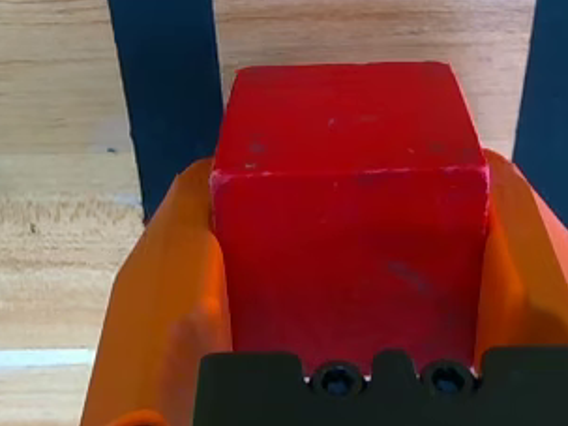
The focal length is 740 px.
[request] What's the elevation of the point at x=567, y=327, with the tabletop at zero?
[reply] Relative to the tabletop, the height of the point at x=567, y=327 is 7 centimeters.
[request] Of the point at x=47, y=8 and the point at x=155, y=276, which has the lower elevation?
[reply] The one that's lower is the point at x=47, y=8.
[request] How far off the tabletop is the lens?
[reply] The lens's height over the tabletop is 13 centimeters.
